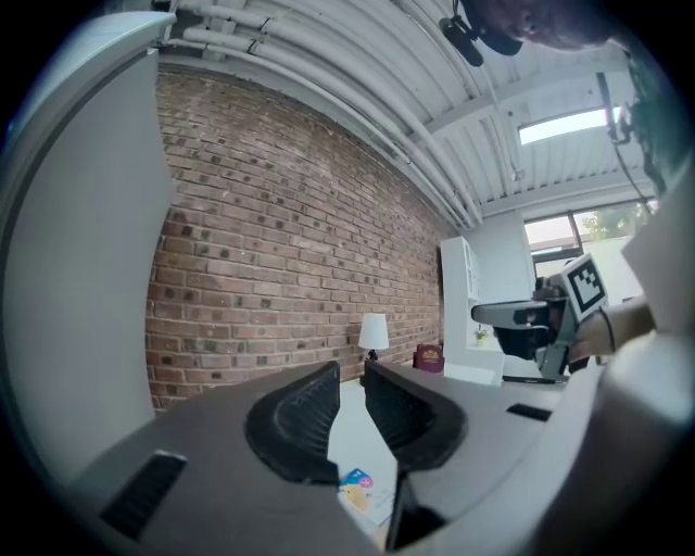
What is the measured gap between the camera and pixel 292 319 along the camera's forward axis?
2.230ft

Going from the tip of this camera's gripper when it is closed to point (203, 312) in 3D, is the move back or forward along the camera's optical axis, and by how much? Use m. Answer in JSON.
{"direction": "forward", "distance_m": 0.357}

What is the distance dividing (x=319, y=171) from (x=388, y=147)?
0.944m

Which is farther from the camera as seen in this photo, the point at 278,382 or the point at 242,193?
the point at 242,193

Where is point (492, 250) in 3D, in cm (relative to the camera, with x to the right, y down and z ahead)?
(228.7, -44.3, 209.5)

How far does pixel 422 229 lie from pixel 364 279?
1.067 meters

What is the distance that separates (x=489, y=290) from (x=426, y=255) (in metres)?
1.484

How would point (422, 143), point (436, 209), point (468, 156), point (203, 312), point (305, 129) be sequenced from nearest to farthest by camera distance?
1. point (203, 312)
2. point (305, 129)
3. point (422, 143)
4. point (468, 156)
5. point (436, 209)

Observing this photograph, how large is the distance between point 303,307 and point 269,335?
0.188 m

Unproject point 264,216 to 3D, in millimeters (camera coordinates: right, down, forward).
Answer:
(-371, -270, 644)

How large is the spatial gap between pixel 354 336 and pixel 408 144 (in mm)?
1604

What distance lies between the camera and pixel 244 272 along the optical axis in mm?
579

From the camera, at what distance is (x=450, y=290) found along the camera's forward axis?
153.6 cm

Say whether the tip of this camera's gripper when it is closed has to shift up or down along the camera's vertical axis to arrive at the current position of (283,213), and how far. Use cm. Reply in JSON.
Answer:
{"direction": "up", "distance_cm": 35.6}

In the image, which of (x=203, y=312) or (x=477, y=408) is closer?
(x=477, y=408)

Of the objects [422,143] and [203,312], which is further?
[422,143]

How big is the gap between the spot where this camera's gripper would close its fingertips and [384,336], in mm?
734

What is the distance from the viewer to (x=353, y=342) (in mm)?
870

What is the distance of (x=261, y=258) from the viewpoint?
0.624 m

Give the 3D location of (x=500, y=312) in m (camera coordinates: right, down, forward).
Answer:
(0.201, 0.046, 0.169)

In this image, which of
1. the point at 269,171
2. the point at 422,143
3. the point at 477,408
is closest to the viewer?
the point at 477,408

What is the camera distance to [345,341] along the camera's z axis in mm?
841

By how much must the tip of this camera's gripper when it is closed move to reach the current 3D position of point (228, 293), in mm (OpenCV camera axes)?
(-462, 6, 422)

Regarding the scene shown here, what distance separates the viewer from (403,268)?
125.6cm

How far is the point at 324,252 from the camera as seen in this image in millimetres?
820

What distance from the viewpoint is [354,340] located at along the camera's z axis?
0.878 meters

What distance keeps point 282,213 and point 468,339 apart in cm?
186.9
